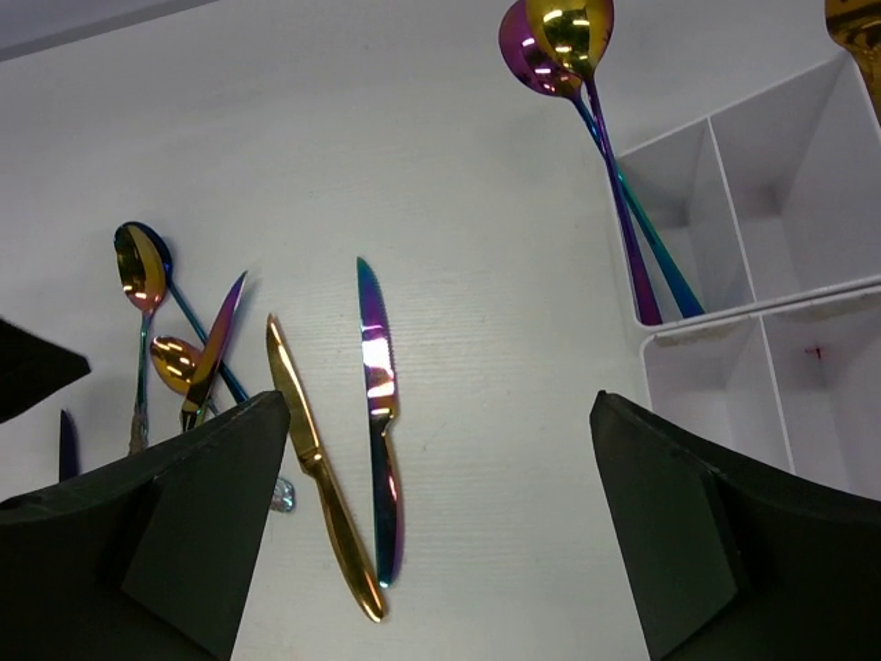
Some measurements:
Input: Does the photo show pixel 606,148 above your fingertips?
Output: Yes.
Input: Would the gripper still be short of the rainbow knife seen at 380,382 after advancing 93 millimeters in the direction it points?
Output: Yes.
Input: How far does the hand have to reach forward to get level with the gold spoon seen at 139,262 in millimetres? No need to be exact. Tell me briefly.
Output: 229 millimeters from the fingertips.
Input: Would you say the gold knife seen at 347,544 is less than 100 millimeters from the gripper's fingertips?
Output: No.
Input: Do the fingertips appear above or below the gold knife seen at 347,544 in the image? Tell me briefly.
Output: The fingertips appear above the gold knife seen at 347,544 in the image.
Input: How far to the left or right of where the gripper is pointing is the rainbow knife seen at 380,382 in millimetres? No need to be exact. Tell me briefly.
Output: 37 millimeters left.
